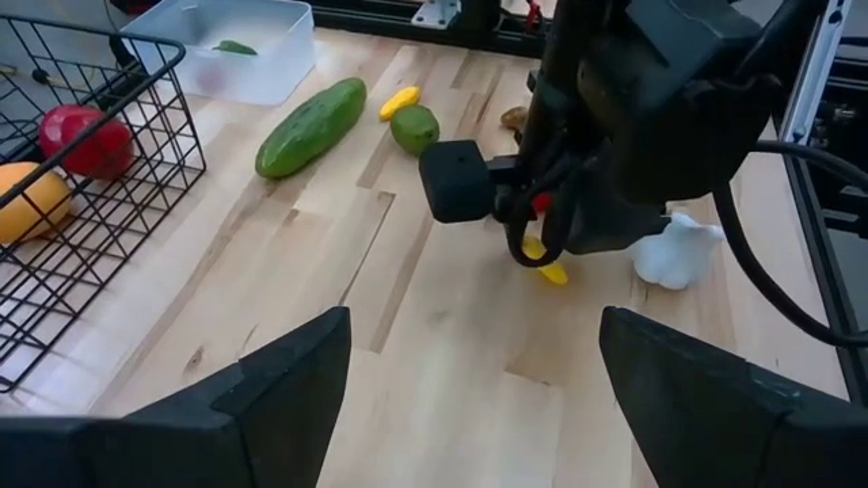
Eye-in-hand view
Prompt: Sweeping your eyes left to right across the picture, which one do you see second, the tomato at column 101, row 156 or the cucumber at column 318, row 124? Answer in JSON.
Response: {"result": "the cucumber"}

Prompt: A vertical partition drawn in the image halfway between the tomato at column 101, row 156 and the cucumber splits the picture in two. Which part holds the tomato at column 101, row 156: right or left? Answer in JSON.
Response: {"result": "left"}

